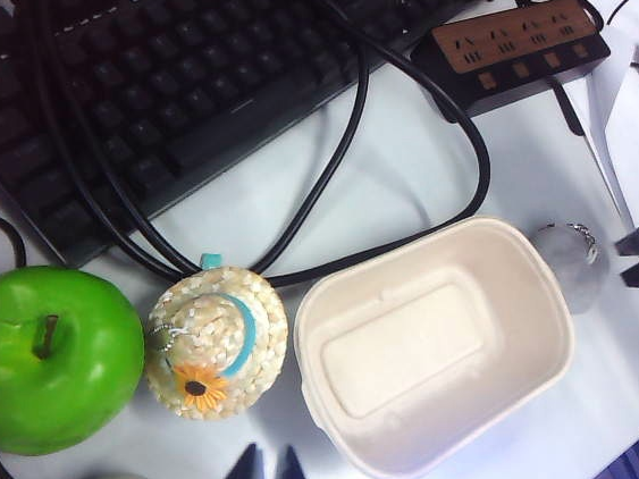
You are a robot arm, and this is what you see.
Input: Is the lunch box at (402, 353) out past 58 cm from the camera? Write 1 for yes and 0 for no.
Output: 0
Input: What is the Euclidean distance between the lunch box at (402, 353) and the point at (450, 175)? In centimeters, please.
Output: Approximately 15.2 cm.
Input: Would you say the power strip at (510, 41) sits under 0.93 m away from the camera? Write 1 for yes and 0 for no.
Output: 1
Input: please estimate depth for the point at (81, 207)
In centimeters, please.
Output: It's about 26.4 cm away.
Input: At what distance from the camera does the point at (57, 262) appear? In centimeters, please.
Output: 28.0 cm from the camera.
